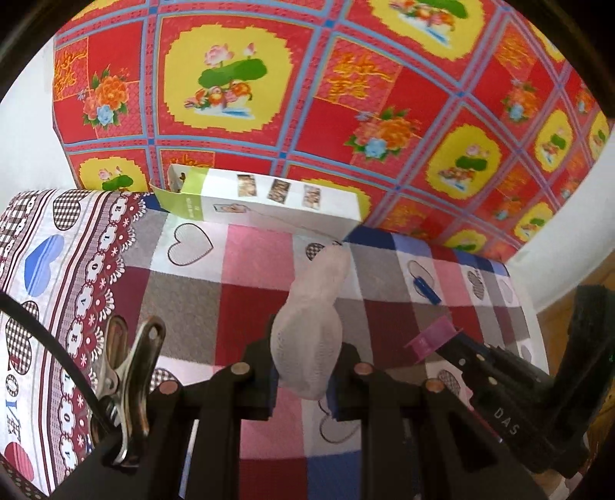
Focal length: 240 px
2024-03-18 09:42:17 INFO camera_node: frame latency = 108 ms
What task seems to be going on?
A gripper seems to be picking up or moving a crumpled white item over a table.
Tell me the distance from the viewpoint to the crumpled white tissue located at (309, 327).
3.2 in
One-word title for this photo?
Gripping
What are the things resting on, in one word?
Tablecloth
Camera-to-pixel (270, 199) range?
8.7 in
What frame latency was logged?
The logged frame latency was 108 ms.
